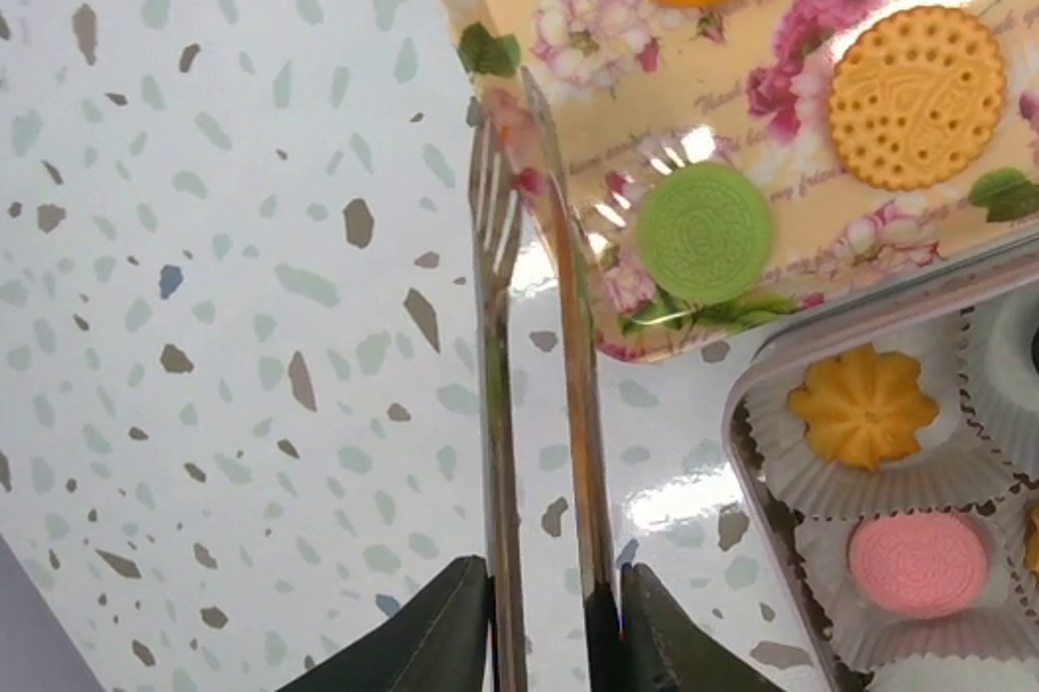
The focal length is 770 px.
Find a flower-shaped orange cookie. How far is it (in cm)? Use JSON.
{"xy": [860, 402], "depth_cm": 24.3}
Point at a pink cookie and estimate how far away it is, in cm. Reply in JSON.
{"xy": [921, 565], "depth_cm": 26.0}
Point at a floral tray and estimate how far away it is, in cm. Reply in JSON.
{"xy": [654, 87], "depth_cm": 24.5}
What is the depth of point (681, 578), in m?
0.311
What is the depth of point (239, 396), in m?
0.358
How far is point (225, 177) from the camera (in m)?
0.318
